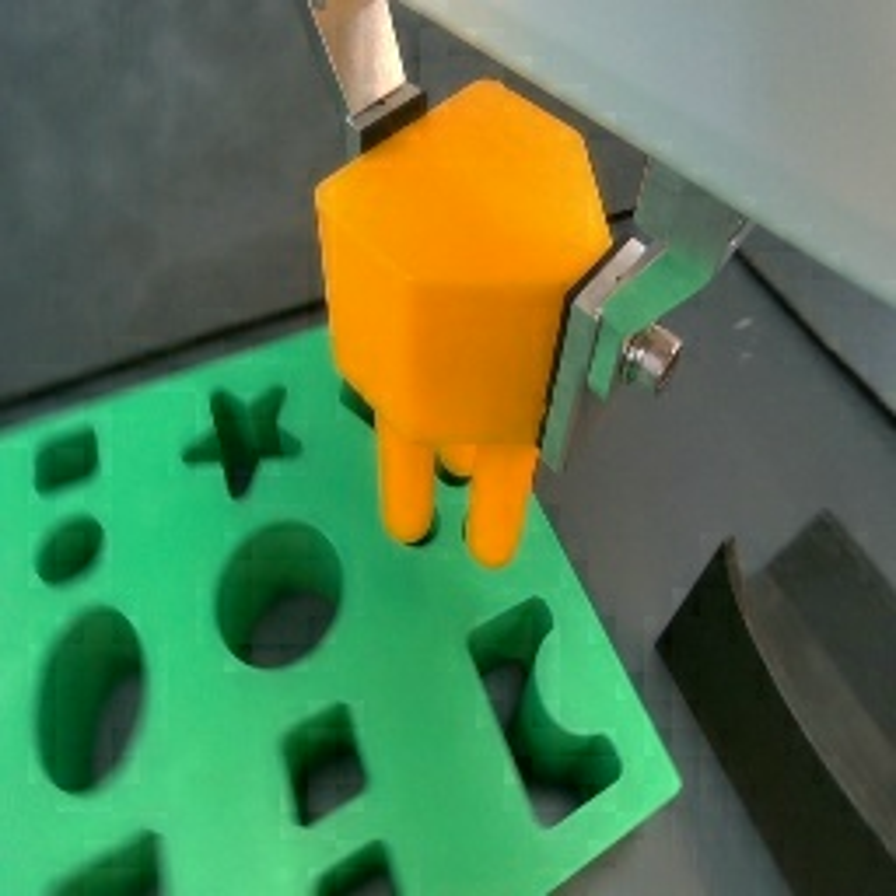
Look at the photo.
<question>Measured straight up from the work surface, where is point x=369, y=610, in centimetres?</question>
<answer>approximately 5.0 cm</answer>
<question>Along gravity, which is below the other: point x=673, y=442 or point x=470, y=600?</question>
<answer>point x=673, y=442</answer>
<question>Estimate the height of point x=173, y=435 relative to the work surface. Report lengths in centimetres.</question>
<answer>approximately 4.9 cm</answer>
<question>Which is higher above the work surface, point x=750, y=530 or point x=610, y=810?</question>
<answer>point x=610, y=810</answer>
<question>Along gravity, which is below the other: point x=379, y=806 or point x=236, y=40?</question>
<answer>point x=379, y=806</answer>
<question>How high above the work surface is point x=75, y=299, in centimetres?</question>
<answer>approximately 3.0 cm</answer>
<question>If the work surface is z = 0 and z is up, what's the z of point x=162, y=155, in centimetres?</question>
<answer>approximately 7.0 cm</answer>
